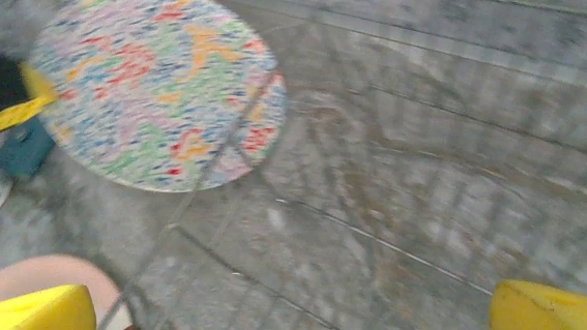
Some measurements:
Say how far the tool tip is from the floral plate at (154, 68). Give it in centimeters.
38.3 cm

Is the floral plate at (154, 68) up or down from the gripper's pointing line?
down

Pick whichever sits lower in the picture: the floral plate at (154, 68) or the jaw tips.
the jaw tips

